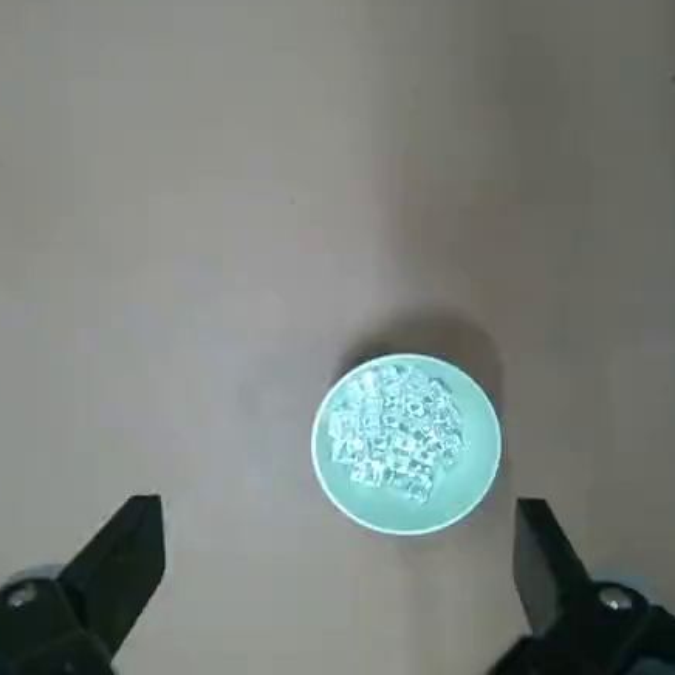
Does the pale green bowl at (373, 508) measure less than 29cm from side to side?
yes
